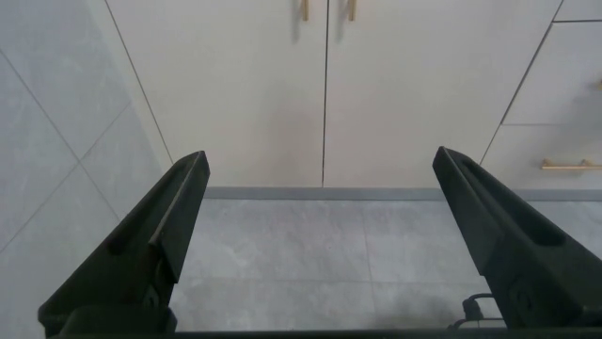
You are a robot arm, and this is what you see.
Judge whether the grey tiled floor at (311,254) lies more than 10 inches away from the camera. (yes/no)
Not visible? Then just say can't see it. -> Yes
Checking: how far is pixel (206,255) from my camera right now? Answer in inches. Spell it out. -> Thirty-four inches
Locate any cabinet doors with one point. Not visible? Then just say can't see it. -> (235,94)
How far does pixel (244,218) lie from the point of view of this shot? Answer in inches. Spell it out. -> Thirty-eight inches
